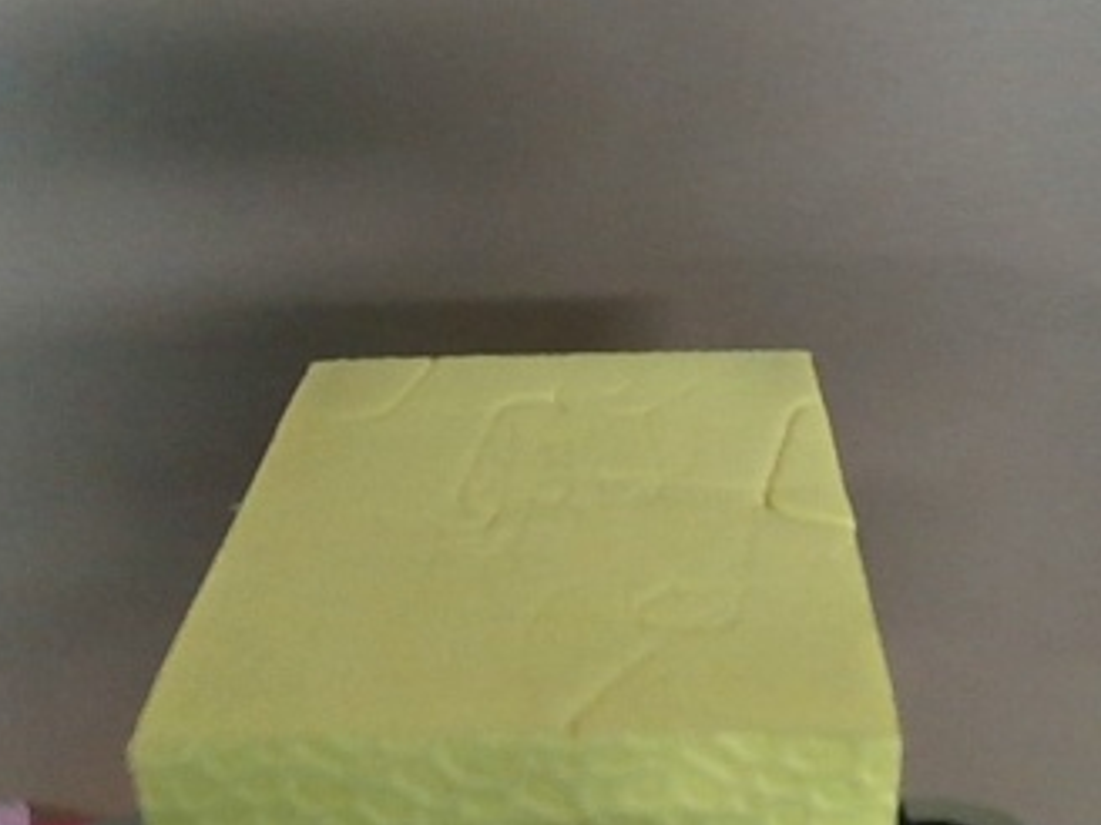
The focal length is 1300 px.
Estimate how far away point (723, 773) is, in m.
0.098
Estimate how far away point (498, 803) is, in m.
0.098
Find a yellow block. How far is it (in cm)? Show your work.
Pixel: (528, 628)
Edge pixels: (184, 633), (872, 623)
Size in pixels = √((872 − 184)² + (633 − 623)²) = 688 px
Real size ≈ 5.7 cm
Depth = focal length × real size ÷ size in pixels = 1300 × 5.7 ÷ 688 = 10.8 cm
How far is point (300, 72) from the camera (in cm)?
20.6
